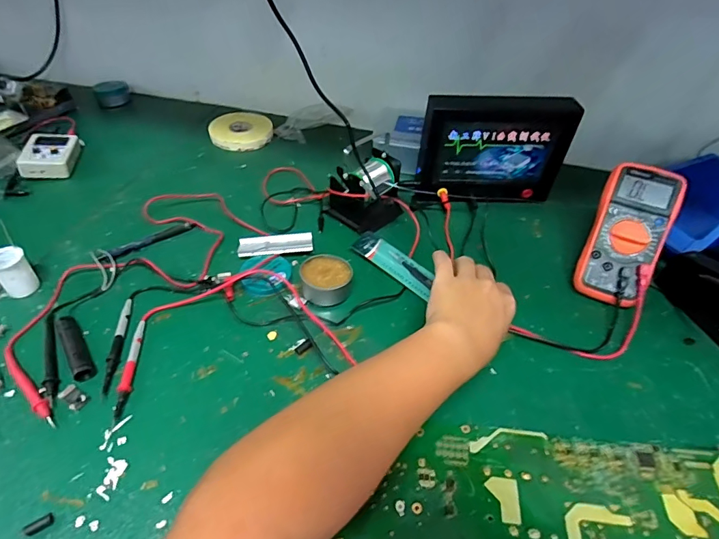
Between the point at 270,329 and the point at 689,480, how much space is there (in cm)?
39.7

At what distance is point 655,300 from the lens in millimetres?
577

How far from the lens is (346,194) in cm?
60.4

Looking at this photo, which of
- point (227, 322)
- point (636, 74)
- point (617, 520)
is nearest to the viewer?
point (617, 520)

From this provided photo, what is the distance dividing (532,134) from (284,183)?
37.0 cm

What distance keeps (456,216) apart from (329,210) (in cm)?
18.9

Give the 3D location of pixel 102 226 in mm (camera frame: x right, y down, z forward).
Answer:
(-363, -61, 612)

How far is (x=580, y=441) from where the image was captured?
38.0 cm

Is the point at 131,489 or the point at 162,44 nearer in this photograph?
the point at 131,489

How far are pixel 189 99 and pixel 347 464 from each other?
85.0cm

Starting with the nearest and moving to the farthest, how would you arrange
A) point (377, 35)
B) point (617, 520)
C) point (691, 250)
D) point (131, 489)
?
1. point (617, 520)
2. point (131, 489)
3. point (691, 250)
4. point (377, 35)

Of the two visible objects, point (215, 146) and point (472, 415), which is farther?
point (215, 146)

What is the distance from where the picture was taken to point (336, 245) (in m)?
0.606

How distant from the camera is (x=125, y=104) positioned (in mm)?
884

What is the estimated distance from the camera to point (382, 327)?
1.696 feet

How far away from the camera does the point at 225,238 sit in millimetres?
603

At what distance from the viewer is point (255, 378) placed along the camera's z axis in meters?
0.460

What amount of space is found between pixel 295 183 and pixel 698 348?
0.564 meters

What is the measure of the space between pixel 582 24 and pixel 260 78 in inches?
21.12

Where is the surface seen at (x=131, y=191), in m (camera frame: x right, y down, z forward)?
(-0.355, -0.121, 0.675)

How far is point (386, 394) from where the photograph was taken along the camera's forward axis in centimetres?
32.2

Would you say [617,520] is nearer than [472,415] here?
Yes

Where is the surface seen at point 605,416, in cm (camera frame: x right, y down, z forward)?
(24.5, 14.7, 45.7)
